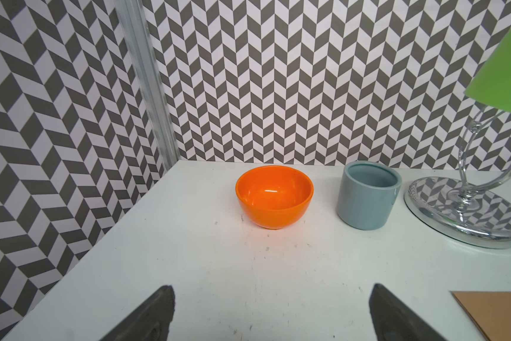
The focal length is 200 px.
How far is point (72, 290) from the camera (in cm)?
23.8
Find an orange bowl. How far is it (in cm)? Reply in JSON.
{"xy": [274, 189], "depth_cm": 38.2}
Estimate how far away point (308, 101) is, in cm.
44.5
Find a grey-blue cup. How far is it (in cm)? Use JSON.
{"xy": [371, 193], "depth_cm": 27.5}
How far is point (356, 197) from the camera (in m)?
0.290
